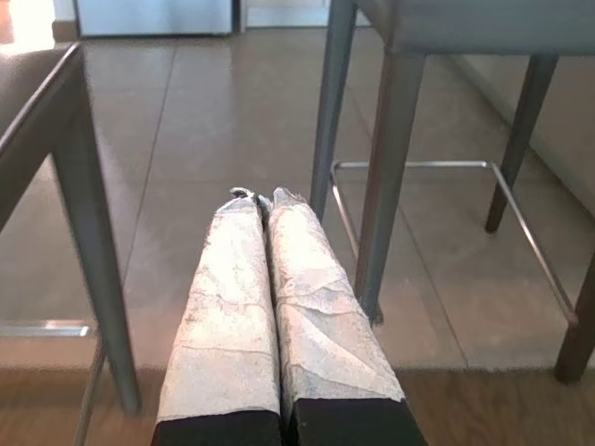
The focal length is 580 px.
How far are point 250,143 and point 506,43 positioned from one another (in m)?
1.035

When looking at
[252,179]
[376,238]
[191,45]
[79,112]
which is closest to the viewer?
[79,112]

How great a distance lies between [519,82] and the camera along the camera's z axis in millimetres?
1692

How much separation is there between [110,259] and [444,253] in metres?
0.819

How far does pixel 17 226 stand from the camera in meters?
1.278

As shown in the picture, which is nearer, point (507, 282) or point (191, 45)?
point (507, 282)

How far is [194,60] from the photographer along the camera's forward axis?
218.6cm

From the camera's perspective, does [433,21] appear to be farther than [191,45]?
No

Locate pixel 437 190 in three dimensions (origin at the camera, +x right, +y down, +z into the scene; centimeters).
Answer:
(34.0, -7.9, 151.8)

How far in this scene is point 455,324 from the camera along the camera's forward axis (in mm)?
1125

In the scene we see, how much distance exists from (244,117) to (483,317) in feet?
3.199

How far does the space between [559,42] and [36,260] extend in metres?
1.008

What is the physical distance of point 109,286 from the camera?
0.693m

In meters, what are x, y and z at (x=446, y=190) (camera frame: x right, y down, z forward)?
(0.362, -0.079, 1.521)

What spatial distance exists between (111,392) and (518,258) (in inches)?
34.67

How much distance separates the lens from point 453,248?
52.07 inches

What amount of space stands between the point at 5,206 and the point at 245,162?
3.974 ft

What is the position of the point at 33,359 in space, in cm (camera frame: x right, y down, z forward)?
(-46.1, 23.9, 96.0)

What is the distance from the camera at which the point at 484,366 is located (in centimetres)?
104.6

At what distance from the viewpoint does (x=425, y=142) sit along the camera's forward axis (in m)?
1.738

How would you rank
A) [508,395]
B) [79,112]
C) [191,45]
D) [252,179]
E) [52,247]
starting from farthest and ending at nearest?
1. [191,45]
2. [252,179]
3. [52,247]
4. [508,395]
5. [79,112]

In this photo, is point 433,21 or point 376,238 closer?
point 433,21

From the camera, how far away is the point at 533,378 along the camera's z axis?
1.029 metres
